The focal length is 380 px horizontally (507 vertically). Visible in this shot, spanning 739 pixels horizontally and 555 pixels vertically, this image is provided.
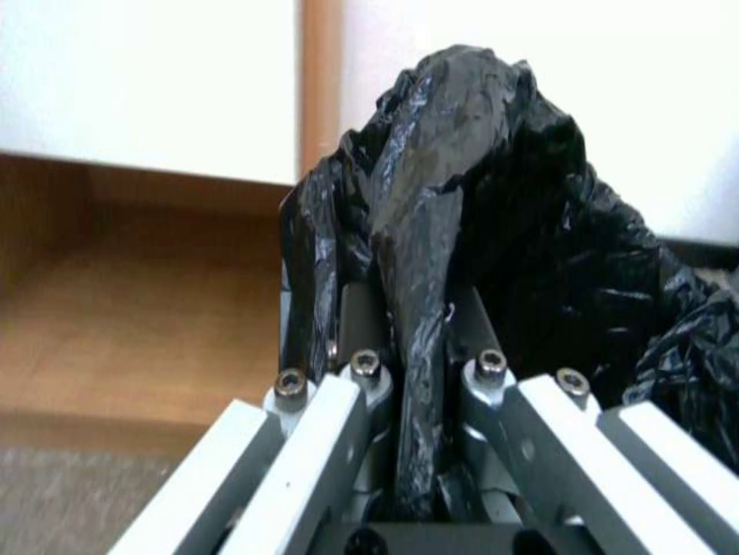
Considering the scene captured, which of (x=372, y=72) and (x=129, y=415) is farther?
(x=372, y=72)

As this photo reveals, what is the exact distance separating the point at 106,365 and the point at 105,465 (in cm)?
8.3

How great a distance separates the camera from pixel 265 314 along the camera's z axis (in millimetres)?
473

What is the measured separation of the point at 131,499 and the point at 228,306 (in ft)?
0.606

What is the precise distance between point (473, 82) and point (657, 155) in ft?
2.443

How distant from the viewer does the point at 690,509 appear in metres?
0.061

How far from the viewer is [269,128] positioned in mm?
232

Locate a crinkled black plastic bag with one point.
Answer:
(493,202)

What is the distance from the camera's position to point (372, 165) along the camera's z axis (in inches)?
5.30

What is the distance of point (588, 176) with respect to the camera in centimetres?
16.5

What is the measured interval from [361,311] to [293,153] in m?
0.152

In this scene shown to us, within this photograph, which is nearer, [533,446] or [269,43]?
[533,446]

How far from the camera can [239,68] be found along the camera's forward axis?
214mm

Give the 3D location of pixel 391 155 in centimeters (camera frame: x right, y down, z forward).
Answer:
(0.8, -2.8, 11.8)

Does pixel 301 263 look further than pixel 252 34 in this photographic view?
No

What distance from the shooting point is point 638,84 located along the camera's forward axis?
0.607 metres

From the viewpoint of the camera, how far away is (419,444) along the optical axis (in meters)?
0.087

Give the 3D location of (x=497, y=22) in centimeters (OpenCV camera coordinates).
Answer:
(19.9, -28.7, 56.7)
